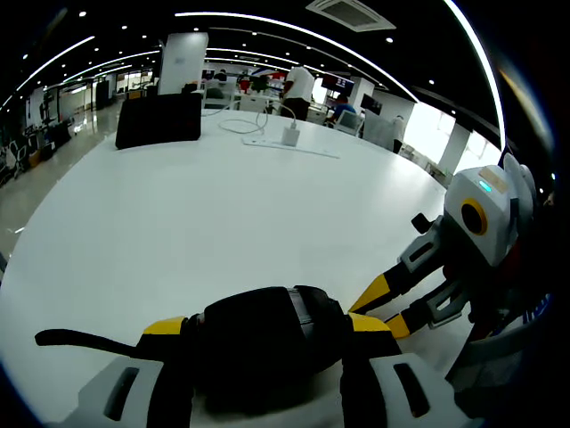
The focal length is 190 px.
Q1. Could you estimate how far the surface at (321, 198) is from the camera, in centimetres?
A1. approx. 31.2 cm

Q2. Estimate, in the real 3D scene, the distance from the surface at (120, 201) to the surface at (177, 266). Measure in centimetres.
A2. approx. 14.8 cm

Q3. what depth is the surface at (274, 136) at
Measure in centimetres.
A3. approx. 54.8 cm

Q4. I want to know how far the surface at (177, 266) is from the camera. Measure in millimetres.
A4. approx. 160 mm

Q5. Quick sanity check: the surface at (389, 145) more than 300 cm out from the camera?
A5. no

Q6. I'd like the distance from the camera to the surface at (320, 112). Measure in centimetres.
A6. approx. 295.4 cm

